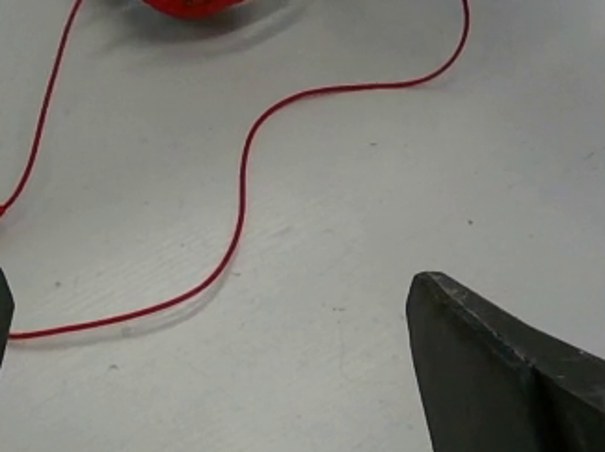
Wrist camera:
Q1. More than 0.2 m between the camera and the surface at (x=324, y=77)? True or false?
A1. True.

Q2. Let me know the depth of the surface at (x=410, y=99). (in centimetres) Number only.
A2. 47.0

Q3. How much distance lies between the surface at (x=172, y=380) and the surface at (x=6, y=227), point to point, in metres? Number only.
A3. 0.126

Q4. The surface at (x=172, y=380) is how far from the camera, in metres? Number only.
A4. 0.356

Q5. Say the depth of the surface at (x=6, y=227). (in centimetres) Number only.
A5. 38.6

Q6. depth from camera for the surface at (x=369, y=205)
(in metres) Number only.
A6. 0.425

